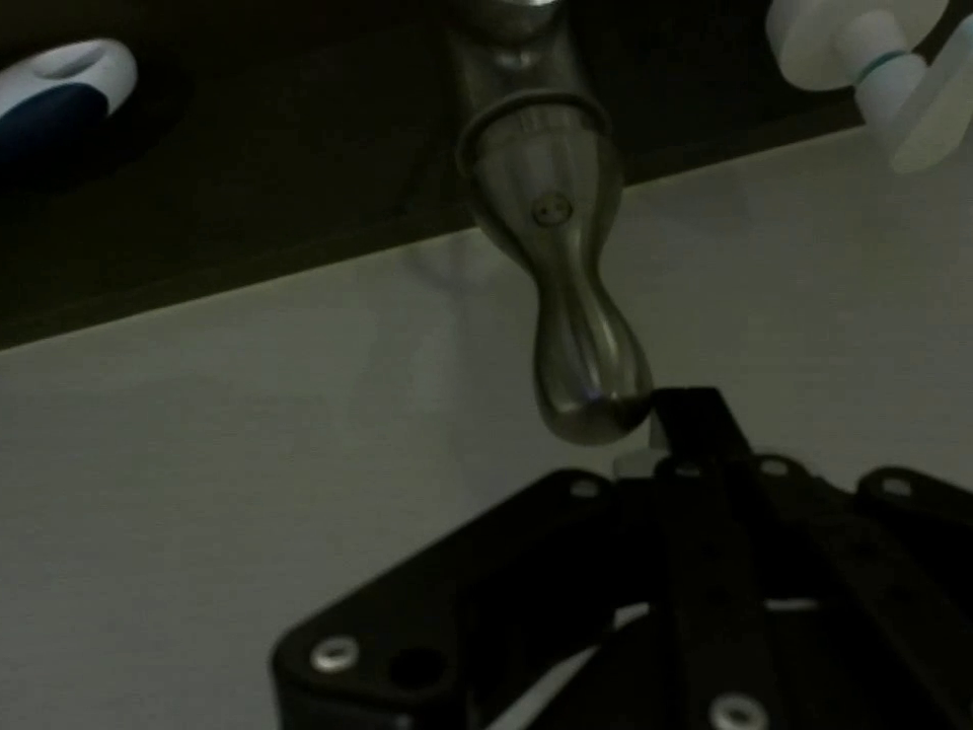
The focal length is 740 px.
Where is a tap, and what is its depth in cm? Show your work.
Pixel: (537, 158)
Edge pixels: (485, 233), (619, 197)
Size in pixels = sqrt((619 - 485)^2 + (233 - 197)^2) = 139 px
Real size: about 4.1 cm
Depth = focal length * real size / size in pixels = 740 * 4.1 / 139 = 21.8 cm
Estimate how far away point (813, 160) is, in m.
0.337
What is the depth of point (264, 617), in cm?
32.1
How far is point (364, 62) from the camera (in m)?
0.346
